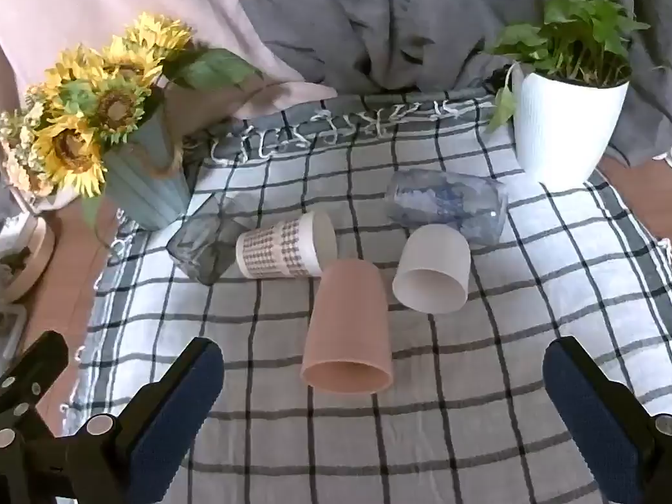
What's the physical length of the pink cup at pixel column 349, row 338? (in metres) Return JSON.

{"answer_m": 0.119}

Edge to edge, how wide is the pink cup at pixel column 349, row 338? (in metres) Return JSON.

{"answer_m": 0.064}

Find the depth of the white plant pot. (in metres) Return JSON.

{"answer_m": 0.382}

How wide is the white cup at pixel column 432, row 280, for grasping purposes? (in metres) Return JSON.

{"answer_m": 0.063}

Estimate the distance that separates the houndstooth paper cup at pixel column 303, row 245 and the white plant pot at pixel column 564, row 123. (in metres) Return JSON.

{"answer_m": 0.298}

